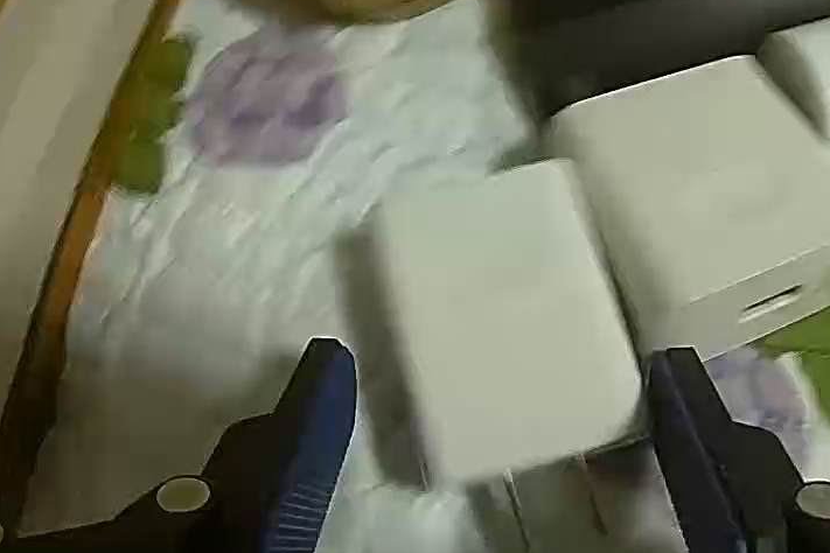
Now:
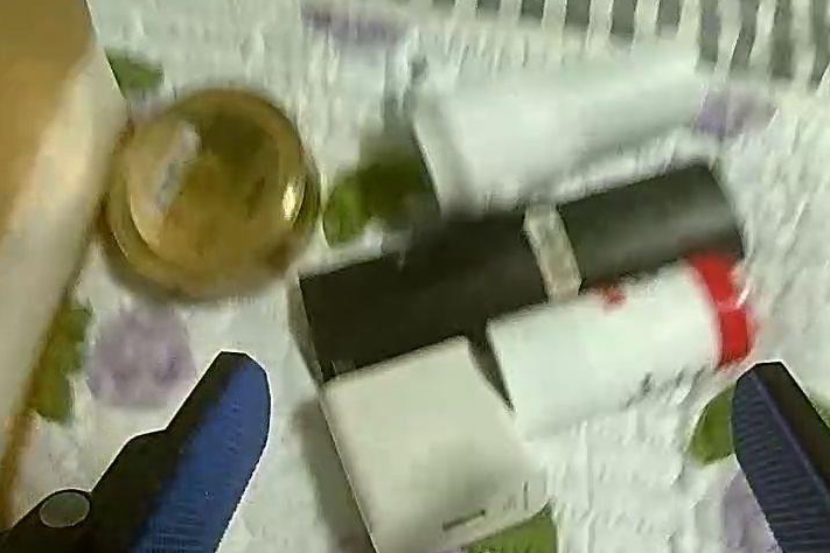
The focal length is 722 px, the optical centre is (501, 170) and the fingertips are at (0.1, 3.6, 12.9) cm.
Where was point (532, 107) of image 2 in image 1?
out of view
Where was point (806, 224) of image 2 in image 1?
out of view
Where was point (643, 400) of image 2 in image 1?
out of view
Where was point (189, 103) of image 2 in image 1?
out of view
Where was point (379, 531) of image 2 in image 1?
[643, 323]
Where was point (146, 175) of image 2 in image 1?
out of view
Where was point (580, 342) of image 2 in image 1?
out of view
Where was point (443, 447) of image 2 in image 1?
[730, 200]
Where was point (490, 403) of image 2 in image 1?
[797, 135]
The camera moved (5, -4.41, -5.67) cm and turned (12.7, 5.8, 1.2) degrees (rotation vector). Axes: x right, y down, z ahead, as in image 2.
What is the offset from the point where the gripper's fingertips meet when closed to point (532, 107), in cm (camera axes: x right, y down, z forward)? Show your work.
Same point in image 1: out of view, so can't triangulate
Estimated depth ≈ 23.1 cm
Right of the camera = (x - centre x) * depth / focal length = (532 - 501) * 23.1 / 722 = 1.0 cm
Down from the camera = (y - centre y) * depth / focal length = (107 - 170) * 23.1 / 722 = -2.0 cm
From the fingertips = (right, down, depth) - fingertips = (1.0, -2.0, 23.1) - (0.1, 3.6, 12.9) = (0.9, -5.6, 10.2) cm
Between the fingers? no
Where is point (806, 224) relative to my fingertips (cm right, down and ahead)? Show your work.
Same point in image 1: out of view, so can't triangulate
Estimated depth ≈ 24.7 cm
Right of the camera ≈ 11.1 cm
Down from the camera ≈ 2.0 cm
From the fingertips = (right, down, depth) - fingertips = (11.1, 2.0, 24.7) - (0.1, 3.6, 12.9) = (11.0, -1.6, 11.8) cm
Between the fingers? no
